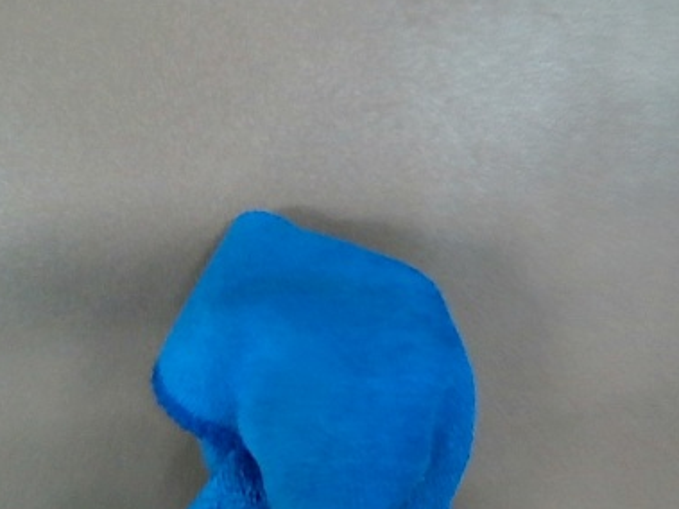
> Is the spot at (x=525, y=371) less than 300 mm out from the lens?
Yep
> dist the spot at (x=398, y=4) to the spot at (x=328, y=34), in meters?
0.018 m
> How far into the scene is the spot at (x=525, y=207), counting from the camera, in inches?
6.6 in
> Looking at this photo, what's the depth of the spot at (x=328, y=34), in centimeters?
16.4 cm
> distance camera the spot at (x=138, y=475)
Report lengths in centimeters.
17.7 cm
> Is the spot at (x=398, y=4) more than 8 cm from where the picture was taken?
Yep
